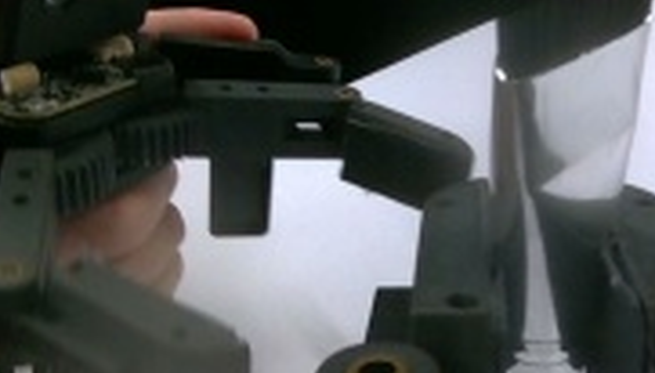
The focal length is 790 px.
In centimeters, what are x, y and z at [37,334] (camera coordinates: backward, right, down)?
(-15.1, -5.0, 2.6)

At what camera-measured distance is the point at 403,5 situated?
2.801 ft

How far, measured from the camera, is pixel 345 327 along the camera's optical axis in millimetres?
318

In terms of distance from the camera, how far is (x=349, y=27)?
84.5cm

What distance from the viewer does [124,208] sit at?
0.749 feet

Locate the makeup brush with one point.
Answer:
[577, 38]

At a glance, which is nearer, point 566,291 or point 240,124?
point 566,291

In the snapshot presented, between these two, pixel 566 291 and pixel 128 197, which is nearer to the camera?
pixel 566 291

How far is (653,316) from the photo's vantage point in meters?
0.07

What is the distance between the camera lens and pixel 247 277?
0.37 meters

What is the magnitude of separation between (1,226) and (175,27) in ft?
0.36

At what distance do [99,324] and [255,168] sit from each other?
0.10 metres

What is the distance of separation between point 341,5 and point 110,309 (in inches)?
28.38

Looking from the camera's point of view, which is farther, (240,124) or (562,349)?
(240,124)

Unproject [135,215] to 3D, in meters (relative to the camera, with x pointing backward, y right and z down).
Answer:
(-0.232, -0.051, 0.008)

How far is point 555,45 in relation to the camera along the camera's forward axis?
0.07m

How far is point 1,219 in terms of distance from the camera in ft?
0.56

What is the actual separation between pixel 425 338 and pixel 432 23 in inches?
32.69
